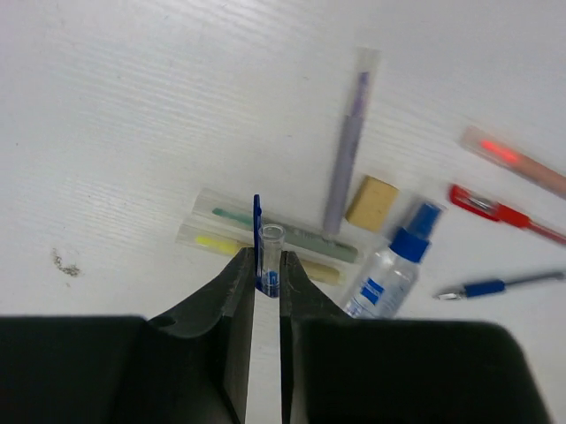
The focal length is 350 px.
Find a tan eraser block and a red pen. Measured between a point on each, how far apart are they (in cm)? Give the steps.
Tan eraser block: at (370, 207), depth ≈ 22.2 cm
Red pen: at (490, 209), depth ≈ 23.5 cm
Offset across the image ≈ 8.7 cm
Depth offset = 23.5 - 22.2 = 1.3 cm
Distance = √(offset across the image² + depth offset²) = √(8.7² + 1.3²) = 8.8 cm
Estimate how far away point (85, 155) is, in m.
0.205
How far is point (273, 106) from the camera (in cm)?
20.6
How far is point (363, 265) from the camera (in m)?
0.249
